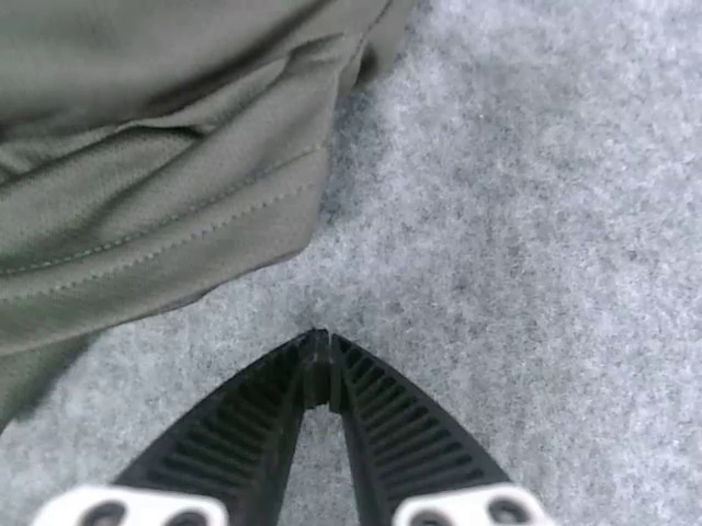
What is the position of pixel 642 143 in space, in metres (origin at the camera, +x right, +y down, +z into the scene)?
(0.088, -0.038, 0.156)

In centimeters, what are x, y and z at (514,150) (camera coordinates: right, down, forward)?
(4.6, -3.4, 14.8)

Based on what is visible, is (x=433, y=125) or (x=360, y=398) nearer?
(x=360, y=398)

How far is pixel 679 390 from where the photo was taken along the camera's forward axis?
0.155 metres

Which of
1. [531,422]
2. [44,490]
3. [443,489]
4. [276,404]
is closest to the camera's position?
[443,489]

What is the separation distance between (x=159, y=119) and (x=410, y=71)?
0.230ft

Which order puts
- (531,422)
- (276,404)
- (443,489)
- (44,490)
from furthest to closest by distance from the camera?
(531,422) > (44,490) > (276,404) > (443,489)

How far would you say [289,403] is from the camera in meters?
0.102

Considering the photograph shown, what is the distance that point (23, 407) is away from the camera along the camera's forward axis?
12.2 centimetres

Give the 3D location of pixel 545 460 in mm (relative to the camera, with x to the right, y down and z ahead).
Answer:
(54, 58, 146)

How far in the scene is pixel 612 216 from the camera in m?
0.153

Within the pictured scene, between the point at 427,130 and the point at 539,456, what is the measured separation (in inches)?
3.97

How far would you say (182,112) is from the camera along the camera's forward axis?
0.123 metres

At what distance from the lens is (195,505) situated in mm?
68

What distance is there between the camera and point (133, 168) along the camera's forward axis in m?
0.119

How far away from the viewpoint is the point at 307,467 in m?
0.134

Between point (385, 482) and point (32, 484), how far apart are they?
0.319 ft

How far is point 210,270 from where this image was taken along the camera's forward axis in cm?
11.6

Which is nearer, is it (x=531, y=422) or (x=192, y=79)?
(x=192, y=79)

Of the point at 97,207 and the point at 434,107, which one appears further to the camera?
the point at 434,107

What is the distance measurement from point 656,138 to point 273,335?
0.438 feet

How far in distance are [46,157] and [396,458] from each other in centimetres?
10.6

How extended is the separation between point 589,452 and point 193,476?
0.120 m
